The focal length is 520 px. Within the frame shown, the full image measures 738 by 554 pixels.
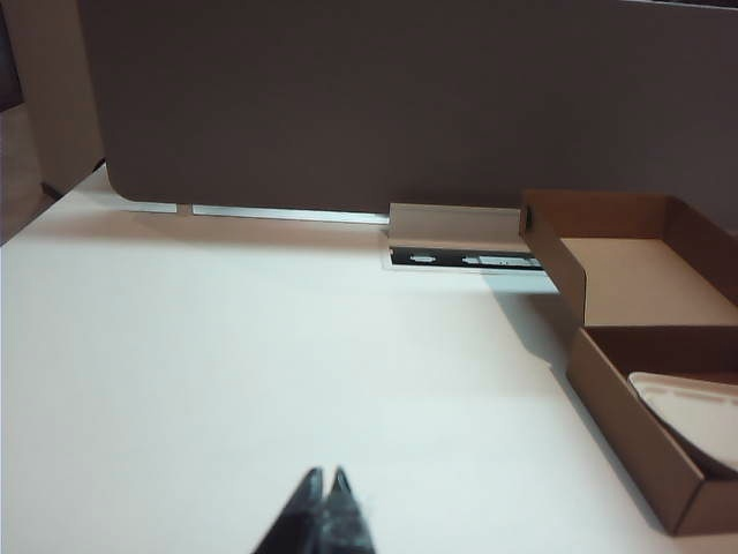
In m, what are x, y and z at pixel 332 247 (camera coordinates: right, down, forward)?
(-0.067, -0.045, 0.753)

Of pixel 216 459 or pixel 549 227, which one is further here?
pixel 549 227

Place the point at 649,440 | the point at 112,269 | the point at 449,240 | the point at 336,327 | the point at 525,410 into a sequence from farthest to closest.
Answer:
the point at 449,240 → the point at 112,269 → the point at 336,327 → the point at 525,410 → the point at 649,440

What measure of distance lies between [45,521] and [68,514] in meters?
0.014

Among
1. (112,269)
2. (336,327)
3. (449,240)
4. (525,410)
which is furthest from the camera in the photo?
(449,240)

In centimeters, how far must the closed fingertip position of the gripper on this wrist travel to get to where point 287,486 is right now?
33.3

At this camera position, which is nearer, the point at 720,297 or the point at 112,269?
the point at 720,297

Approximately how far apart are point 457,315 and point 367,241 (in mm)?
216

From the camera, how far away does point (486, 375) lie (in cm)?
53.1

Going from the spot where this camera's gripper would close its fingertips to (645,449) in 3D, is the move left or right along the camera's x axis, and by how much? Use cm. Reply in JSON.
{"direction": "right", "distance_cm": 21.9}

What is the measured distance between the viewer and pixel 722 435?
0.442 m

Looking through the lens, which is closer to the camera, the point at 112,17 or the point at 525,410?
the point at 525,410

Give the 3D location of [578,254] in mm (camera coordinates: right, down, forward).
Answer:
(248, -30, 653)

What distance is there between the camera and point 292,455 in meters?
0.425

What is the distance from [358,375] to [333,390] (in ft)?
0.106

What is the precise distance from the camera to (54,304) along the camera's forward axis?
1.913ft

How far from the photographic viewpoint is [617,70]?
0.718 m

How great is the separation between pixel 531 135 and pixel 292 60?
0.353 meters

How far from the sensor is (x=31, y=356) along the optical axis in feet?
1.657

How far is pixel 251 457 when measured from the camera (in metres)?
0.421

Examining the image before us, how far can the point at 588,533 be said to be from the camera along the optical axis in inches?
15.15

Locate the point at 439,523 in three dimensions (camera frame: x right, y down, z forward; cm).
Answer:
(4.4, 17.6, 37.9)

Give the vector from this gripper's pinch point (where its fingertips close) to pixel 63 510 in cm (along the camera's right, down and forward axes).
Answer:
(-21.1, 12.5, 27.2)

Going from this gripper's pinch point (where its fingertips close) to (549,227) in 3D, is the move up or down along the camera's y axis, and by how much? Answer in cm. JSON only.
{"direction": "up", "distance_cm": 9.6}

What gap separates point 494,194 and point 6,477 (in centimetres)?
68.3

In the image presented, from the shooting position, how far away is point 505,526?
1.259ft

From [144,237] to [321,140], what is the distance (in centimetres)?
28.4
